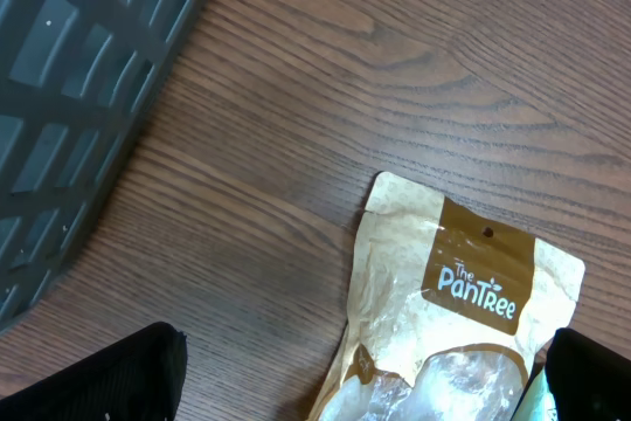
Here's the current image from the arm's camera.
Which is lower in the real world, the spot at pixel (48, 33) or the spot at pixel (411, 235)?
It's the spot at pixel (411, 235).
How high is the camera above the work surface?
It's 235 mm up.
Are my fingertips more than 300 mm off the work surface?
No.
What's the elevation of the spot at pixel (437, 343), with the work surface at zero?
It's 33 mm up.
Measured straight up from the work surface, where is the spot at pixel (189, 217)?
Its height is 0 mm.
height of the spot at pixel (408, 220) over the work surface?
It's 19 mm up.
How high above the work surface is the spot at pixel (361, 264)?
It's 20 mm up.
